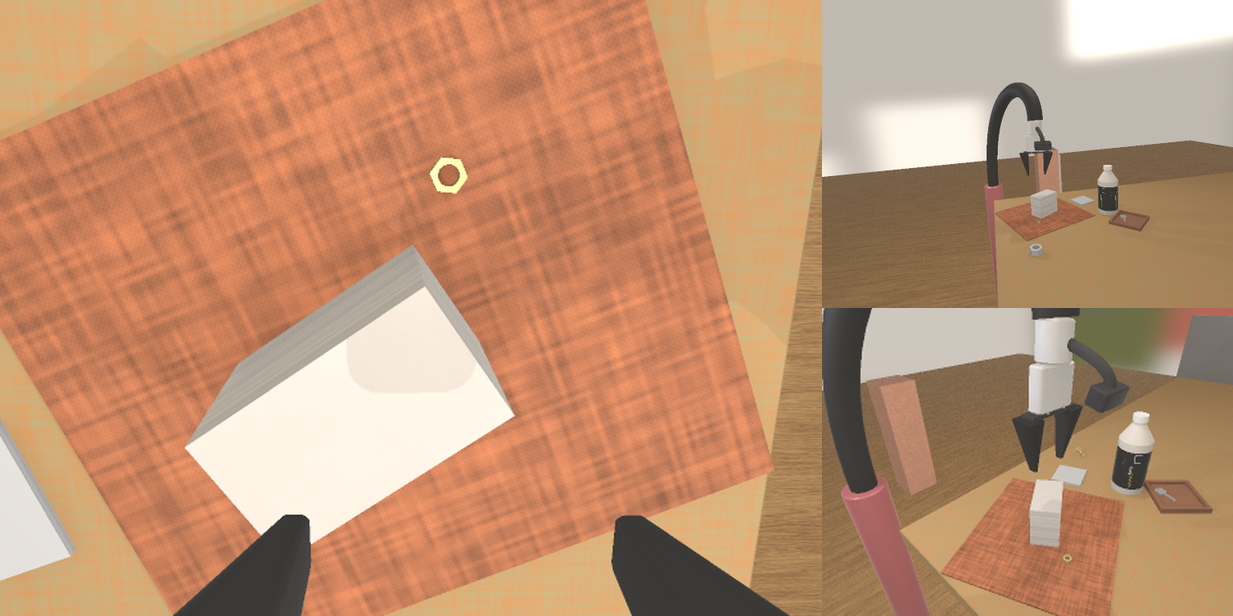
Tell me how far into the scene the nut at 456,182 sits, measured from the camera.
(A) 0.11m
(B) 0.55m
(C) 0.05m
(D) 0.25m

(D) 0.25m

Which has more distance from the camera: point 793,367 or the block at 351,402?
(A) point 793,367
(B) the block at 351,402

(A) point 793,367

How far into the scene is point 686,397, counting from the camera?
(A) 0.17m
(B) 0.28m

(B) 0.28m

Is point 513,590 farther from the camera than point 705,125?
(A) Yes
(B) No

(A) Yes

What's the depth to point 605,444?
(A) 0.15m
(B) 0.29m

(B) 0.29m

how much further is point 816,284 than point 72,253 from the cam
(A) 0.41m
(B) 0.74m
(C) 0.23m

(B) 0.74m

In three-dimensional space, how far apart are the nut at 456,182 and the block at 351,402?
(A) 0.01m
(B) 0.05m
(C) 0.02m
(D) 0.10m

(D) 0.10m

